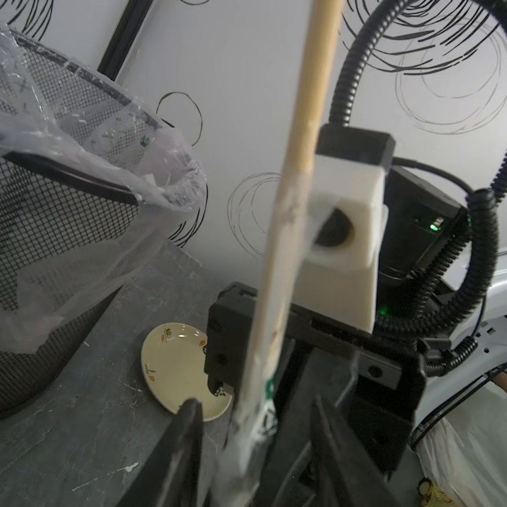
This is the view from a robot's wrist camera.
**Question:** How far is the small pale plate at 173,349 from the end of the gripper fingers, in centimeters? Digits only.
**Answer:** 42.7

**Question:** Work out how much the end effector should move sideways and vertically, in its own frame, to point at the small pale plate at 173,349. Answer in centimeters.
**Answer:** left 12.2, down 28.9

